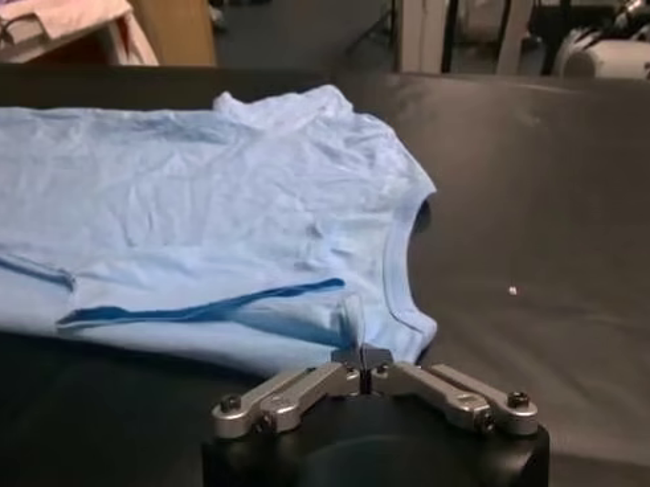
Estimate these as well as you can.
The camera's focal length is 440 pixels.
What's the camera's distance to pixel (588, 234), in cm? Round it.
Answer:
33 cm
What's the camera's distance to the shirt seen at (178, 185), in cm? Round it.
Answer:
39 cm
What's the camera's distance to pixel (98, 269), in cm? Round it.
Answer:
30 cm
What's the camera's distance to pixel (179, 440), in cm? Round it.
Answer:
22 cm
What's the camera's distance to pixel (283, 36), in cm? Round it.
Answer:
362 cm
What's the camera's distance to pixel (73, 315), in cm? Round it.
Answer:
27 cm
